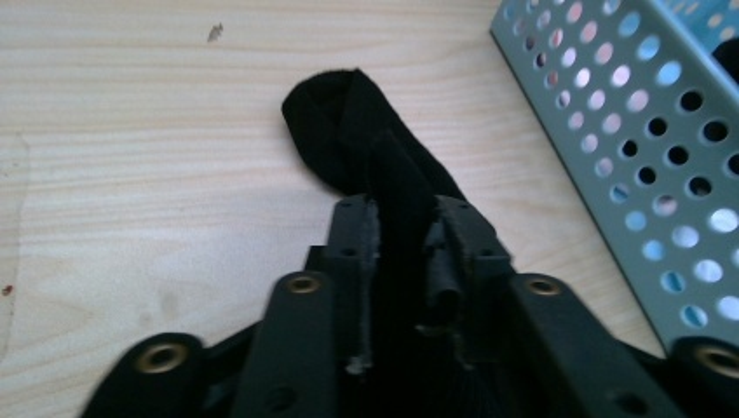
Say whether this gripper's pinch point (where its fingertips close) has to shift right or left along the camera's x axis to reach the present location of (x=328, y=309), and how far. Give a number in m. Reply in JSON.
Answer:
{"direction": "left", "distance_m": 0.018}

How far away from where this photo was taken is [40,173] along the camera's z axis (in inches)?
5.87

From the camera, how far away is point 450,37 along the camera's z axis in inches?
9.84

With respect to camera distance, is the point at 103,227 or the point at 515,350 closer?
the point at 515,350

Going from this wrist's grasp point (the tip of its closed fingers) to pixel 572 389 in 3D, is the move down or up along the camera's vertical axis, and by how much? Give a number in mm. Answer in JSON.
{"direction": "down", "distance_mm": 17}

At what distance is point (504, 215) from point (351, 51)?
128 mm

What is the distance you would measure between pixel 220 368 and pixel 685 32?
196 millimetres

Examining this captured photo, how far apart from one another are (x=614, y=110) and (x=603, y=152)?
2.1 cm

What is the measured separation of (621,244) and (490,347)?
14.5 centimetres

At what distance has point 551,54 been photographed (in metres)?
0.210

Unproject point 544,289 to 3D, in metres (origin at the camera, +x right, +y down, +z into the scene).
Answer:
(0.034, 0.016, 0.073)

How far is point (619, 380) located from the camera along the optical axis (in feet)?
0.166

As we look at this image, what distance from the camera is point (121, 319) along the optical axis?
0.131 meters

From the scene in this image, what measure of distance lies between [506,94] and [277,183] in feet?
0.507

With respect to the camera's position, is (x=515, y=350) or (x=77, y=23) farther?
(x=77, y=23)

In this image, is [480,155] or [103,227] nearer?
[103,227]

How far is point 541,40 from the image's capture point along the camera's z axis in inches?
8.51

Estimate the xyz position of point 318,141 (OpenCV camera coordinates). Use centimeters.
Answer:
(-2.3, -3.0, 17.2)

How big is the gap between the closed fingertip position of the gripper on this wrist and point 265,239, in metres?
0.069

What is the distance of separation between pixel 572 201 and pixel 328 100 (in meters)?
0.141

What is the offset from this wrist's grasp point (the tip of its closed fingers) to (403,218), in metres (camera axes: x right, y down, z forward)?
(0.000, -0.004, 0.003)

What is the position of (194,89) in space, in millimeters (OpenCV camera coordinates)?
(-85, -58, 185)

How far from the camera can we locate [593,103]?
0.190 m

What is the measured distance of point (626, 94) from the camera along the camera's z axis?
0.172 meters

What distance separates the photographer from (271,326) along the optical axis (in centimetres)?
6.2

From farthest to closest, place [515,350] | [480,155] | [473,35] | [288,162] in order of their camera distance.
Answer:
[473,35]
[480,155]
[288,162]
[515,350]

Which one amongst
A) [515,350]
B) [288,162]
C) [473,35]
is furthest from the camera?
[473,35]
